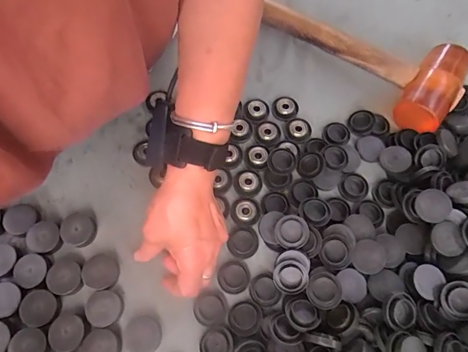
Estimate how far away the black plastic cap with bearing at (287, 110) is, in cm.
44.8
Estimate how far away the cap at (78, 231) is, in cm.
38.1
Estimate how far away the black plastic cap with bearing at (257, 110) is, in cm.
44.3
